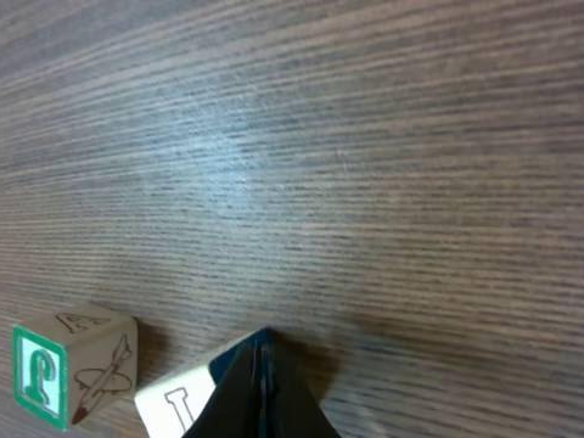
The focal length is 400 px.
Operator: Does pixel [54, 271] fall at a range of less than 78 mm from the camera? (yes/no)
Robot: No
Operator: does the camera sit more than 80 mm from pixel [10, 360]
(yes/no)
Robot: Yes
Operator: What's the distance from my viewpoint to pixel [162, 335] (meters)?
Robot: 0.140
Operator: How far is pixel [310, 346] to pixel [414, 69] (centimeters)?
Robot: 7.9
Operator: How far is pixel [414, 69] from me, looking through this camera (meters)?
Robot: 0.097
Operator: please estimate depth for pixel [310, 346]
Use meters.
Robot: 0.115
